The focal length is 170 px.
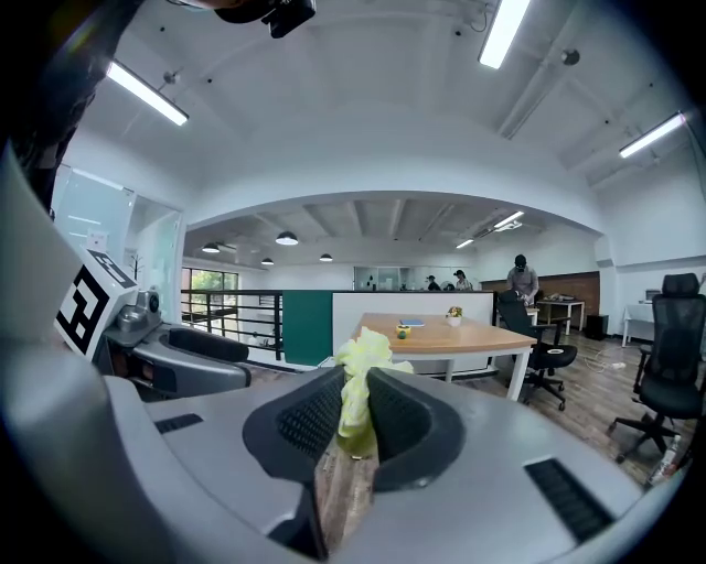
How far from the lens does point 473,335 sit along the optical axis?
838 mm

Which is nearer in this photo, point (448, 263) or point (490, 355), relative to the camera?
point (490, 355)

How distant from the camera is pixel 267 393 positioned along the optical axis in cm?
6.3

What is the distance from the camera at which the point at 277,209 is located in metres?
2.281

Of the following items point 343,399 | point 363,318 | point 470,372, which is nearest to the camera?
point 343,399

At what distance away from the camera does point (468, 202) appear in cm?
191.9

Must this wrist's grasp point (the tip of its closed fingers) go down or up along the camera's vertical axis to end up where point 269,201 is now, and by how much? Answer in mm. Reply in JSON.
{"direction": "up", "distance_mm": 1266}

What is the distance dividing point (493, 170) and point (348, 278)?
17.824 feet

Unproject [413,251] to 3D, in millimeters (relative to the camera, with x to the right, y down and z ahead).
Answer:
(2230, -1343, 6257)

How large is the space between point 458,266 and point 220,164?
25.528 ft

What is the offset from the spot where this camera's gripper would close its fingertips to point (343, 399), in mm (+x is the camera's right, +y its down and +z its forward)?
(-2, 25, -5)

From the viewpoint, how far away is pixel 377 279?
6.531 m

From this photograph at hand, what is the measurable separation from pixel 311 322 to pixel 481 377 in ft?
7.220

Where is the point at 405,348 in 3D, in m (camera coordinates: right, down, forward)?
(0.228, 0.291, 0.729)

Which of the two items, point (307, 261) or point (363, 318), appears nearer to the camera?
point (363, 318)

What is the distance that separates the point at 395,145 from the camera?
190.1cm

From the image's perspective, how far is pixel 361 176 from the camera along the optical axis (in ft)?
6.318

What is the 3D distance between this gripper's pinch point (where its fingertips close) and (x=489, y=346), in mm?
927

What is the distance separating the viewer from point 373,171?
1913 mm

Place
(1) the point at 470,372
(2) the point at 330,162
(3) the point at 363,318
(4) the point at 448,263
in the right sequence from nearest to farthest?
(3) the point at 363,318
(1) the point at 470,372
(2) the point at 330,162
(4) the point at 448,263

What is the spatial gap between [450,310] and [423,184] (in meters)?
1.643

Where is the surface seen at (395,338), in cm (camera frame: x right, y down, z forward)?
(20.8, 27.9, 84.5)

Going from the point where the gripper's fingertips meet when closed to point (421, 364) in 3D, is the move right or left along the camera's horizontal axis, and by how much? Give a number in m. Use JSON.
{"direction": "right", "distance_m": 0.743}

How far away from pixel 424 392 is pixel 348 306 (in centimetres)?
176.6

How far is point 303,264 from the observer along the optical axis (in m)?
6.508

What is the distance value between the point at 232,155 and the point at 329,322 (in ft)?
10.575
